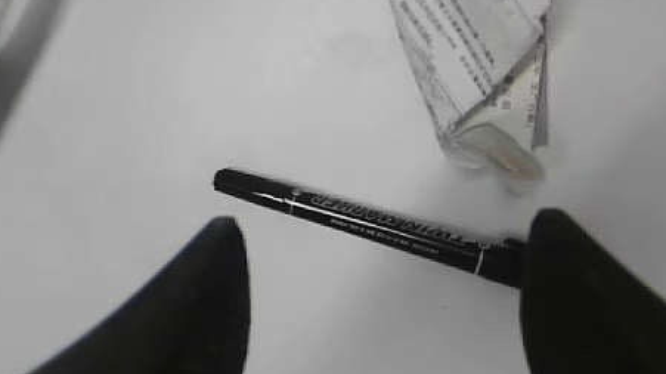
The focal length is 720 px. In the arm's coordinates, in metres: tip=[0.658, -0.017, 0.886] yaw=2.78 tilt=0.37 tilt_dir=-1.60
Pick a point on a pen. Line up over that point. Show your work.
Pen: at (364, 219)
Going straight down, the gripper lands at: (424, 167)
Error right in the picture ≈ -0.019 m
Error up in the picture ≈ -0.017 m
Picture right, in the arm's axes = (cos(yaw), sin(yaw)) = (cos(2.78), sin(2.78)) = (-0.935, 0.354)
Picture up, in the arm's axes = (-sin(yaw), cos(yaw)) = (-0.354, -0.935)
Move = error right × picture right + error up × picture up = -0.019 × (-0.935, 0.354) + (-0.017) × (-0.354, -0.935) = (0.024, 0.009) m
New position = tip + move = (0.658, -0.017) + (0.024, 0.009) = (0.682, -0.008) m
Length of the move = √(0.024² + 0.009²) = 0.026 m
Lined up before moving (within 0.02 m)? 0.026 ≥ 0.02, so no
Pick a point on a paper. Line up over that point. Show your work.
Paper: at (480, 42)
Going straight down, the gripper lands at: (424, 167)
Error right in the picture ≈ 0.018 m
Error up in the picture ≈ 0.040 m
Picture right, in the arm's axes = (cos(yaw), sin(yaw)) = (cos(2.78), sin(2.78)) = (-0.935, 0.354)
Picture up, in the arm's axes = (-sin(yaw), cos(yaw)) = (-0.354, -0.935)
Move = error right × picture right + error up × picture up = 0.018 × (-0.935, 0.354) + 0.040 × (-0.354, -0.935) = (-0.031, -0.031) m
New position = tip + move = (0.658, -0.017) + (-0.031, -0.031) = (0.627, -0.048) m
Length of the move = √((-0.031)² + (-0.031)²) = 0.044 m
Lined up before moving (within 0.02 m)? 0.044 ≥ 0.02, so no
